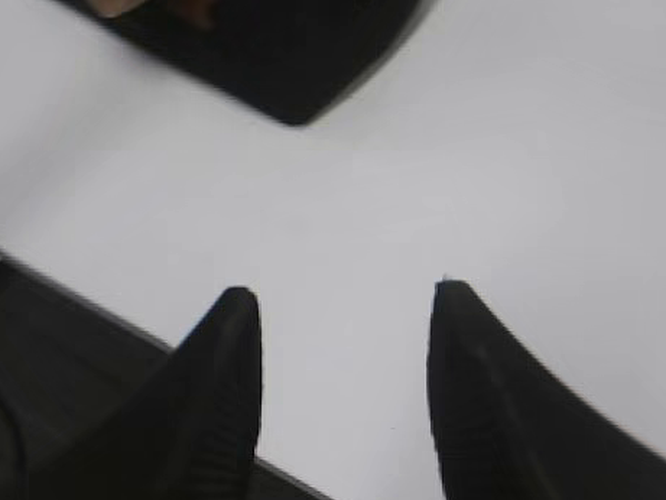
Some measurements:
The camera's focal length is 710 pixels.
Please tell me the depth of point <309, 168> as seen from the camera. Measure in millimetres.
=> 381 millimetres.
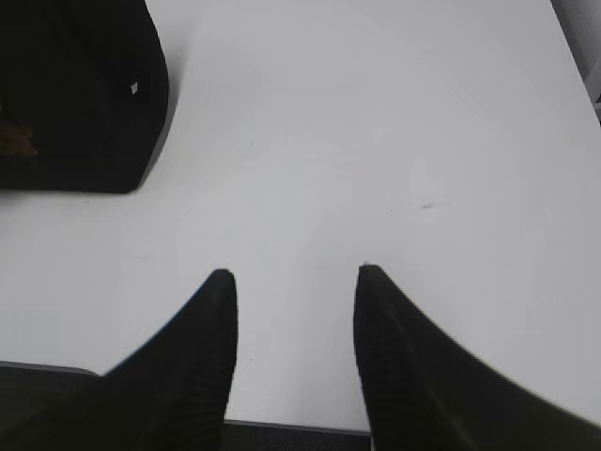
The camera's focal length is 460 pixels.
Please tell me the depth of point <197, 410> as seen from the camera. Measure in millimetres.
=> 77 millimetres.
